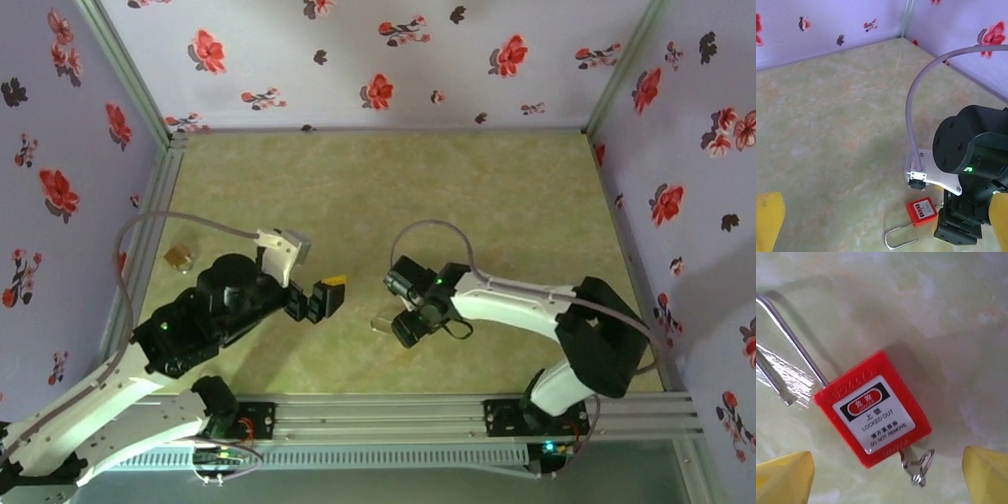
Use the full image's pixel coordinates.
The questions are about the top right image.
Q1. Give the 3D distance separating the green marbled table located at 822,131 and the red padlock located at 921,211. Tell me briefly.
A1. Somewhere around 0.273 m.

Q2. the depth at the spot at pixel 777,190? Tell me briefly.
A2. Estimated at 0.366 m.

Q3. Compare the spot at pixel 884,49 with the red padlock located at 921,211: which one is closer to the camera? Tell me briefly.
A3. Pretty sure it's the red padlock located at 921,211.

Q4. What's the distance to the green marbled table located at 822,131 from the camera position? Tell me briefly.
A4. Approximately 0.474 m.

Q5. Is the gap between the camera and the spot at pixel 821,16 smaller than 0.4 m?
A5. No.

Q6. Is the spot at pixel 803,223 or the spot at pixel 769,13 the nearer one? Tell me briefly.
A6. The spot at pixel 803,223 is in front.

